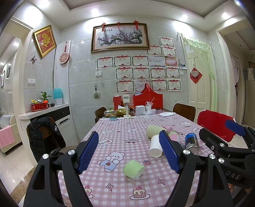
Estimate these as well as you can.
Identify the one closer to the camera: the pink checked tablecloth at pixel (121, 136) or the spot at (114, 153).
spot at (114, 153)
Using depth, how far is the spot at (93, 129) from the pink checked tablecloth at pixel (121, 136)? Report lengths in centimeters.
26.5
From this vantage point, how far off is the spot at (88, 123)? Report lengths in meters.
1.542
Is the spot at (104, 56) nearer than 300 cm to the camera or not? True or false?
True
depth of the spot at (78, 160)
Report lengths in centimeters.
6.7
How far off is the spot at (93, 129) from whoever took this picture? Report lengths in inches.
28.0
